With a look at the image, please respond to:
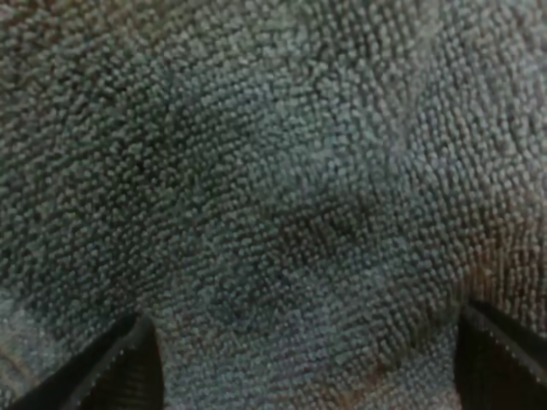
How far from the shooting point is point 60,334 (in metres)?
0.108

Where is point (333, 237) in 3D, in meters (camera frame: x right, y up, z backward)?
(0.011, -0.005, -0.119)

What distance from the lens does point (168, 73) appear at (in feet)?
0.319

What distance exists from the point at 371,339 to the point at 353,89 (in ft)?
0.177

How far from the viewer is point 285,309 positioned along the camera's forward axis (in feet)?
0.362

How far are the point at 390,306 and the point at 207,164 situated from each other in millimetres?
52

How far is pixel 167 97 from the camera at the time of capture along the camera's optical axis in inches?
3.89

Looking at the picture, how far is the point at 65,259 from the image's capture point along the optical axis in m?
0.110

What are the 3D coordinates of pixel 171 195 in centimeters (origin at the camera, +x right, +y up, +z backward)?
(-2.6, 0.5, -12.2)

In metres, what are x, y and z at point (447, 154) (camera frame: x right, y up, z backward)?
(0.037, 0.014, -0.119)

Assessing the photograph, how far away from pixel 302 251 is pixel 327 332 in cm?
1.9

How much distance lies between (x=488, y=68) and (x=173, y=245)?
0.080 m

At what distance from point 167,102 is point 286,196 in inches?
1.34

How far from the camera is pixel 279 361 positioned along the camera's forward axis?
116 millimetres

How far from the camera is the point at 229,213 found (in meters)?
0.117

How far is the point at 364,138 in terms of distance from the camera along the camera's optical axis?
0.379 ft

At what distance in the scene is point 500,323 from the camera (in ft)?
0.295

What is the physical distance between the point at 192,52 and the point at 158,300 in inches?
2.18

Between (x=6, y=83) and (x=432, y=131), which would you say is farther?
(x=432, y=131)

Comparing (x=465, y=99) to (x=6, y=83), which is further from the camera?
(x=465, y=99)
